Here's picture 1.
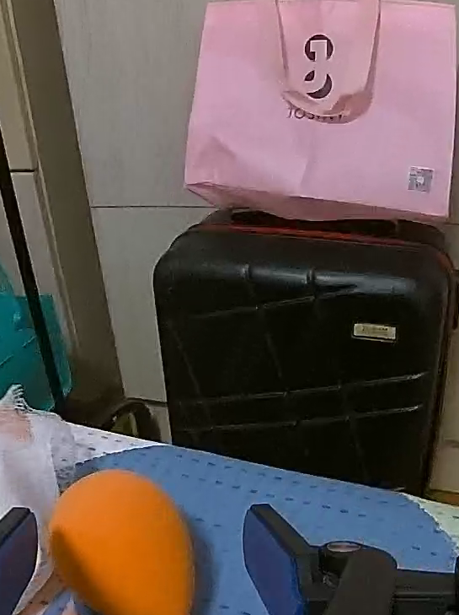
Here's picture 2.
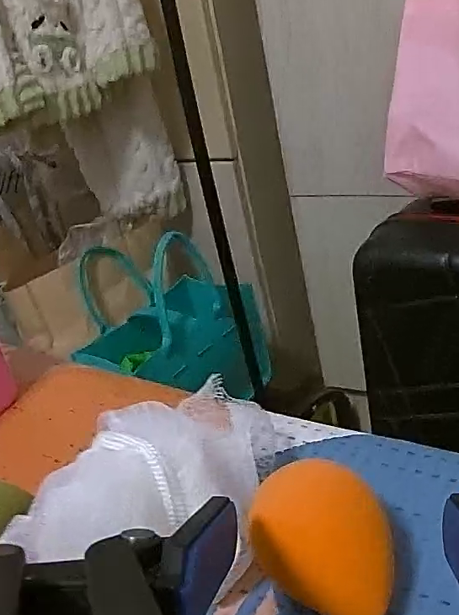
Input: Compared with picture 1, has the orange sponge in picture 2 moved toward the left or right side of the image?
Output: Right
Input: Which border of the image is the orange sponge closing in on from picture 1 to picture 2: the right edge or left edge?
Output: Right edge
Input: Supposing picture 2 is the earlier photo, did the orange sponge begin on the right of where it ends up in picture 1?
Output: Yes
